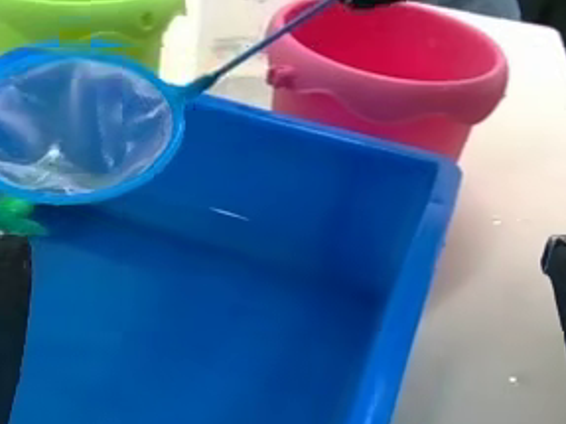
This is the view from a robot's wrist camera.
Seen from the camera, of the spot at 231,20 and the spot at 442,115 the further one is the spot at 231,20.
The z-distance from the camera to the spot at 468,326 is 33.9cm.
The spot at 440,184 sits 29.3cm from the camera.
